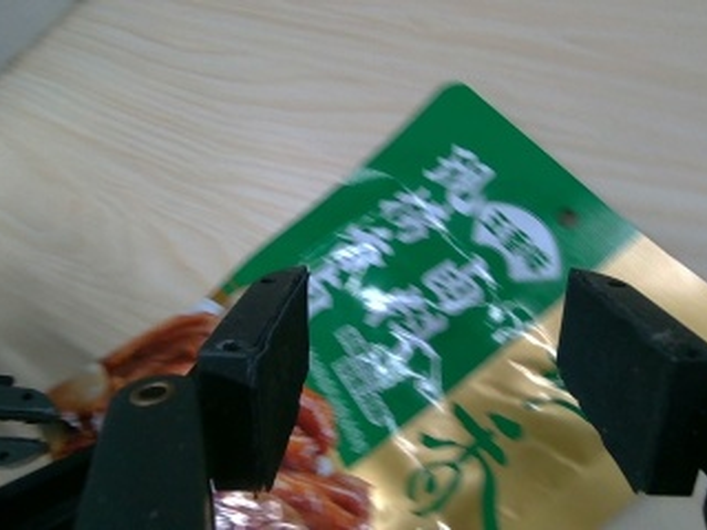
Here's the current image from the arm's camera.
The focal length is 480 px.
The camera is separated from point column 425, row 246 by 18.8 cm.
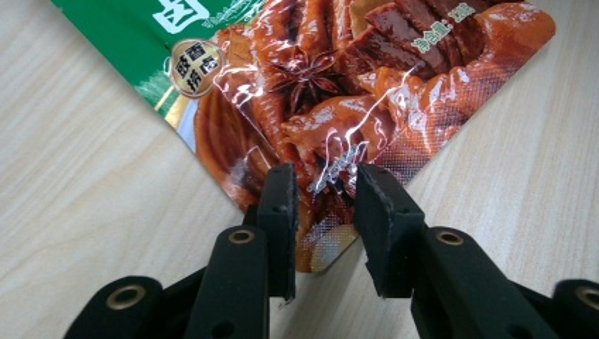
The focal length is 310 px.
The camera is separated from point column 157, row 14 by 14.7 cm.
